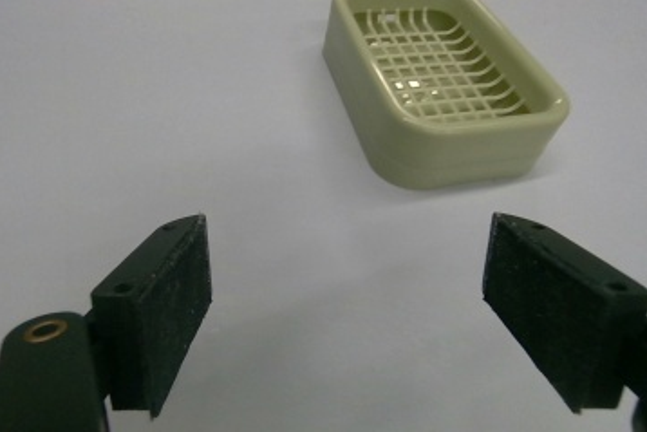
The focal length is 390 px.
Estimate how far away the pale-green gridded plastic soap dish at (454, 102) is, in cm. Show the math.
True size ~ 10.3 cm
Edges: (340, 93), (562, 93)
Apparent size = 562 - 340 = 222 px
Distance from the camera = focal length * true size / apparent size = 390 * 10.3 / 222 = 18.1 cm
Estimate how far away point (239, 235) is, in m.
0.156
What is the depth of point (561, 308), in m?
0.073
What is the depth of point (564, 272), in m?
0.071
